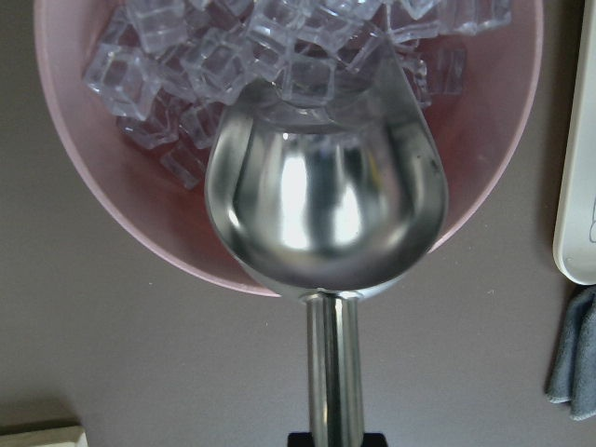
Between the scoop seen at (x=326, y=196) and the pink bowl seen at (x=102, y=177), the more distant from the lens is the pink bowl.
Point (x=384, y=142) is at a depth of 15 cm.
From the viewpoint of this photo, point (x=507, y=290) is 33 cm away.
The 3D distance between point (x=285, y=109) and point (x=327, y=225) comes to 5 cm.
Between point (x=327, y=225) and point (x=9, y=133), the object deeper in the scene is point (x=9, y=133).
